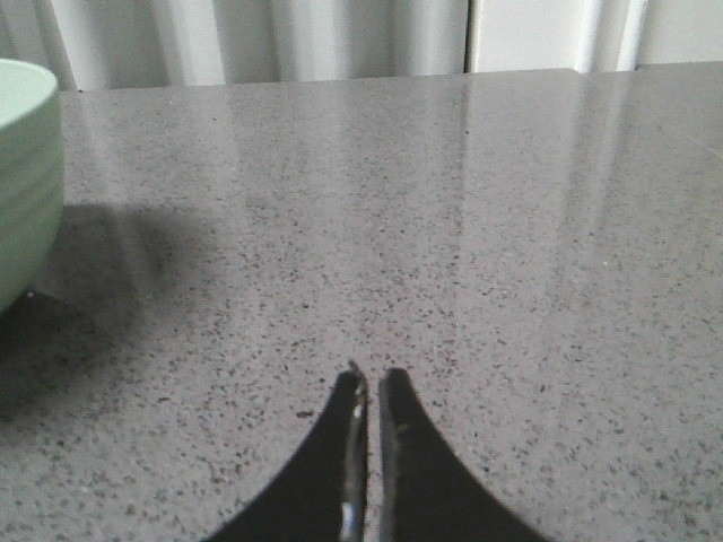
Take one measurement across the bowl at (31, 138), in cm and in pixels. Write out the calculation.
Actual span ≈ 10.3 cm
Edges: (31, 64), (31, 283)
Apparent span = 283 - 64 = 219 px
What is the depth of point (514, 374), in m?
0.213
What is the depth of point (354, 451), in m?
0.083
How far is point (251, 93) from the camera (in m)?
0.588
